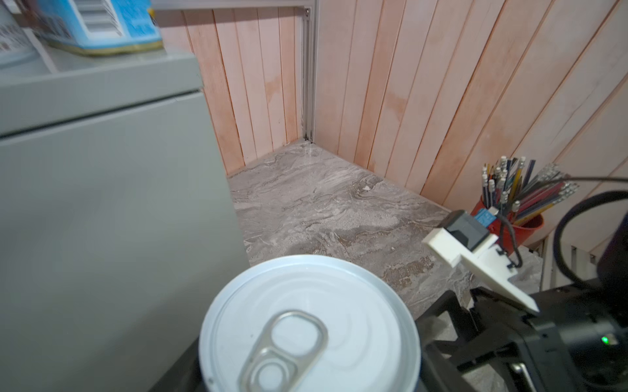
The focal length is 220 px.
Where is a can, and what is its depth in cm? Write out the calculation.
Pixel: (308, 324)
Opposite edges: (202, 323), (414, 323)
Size in pixels = 414 − 202 = 212 px
True size ≈ 7.7 cm
Depth = focal length × true size / size in pixels = 220 × 7.7 / 212 = 8.0 cm
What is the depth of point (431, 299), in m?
0.40
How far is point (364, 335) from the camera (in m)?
0.08
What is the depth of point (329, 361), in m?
0.07
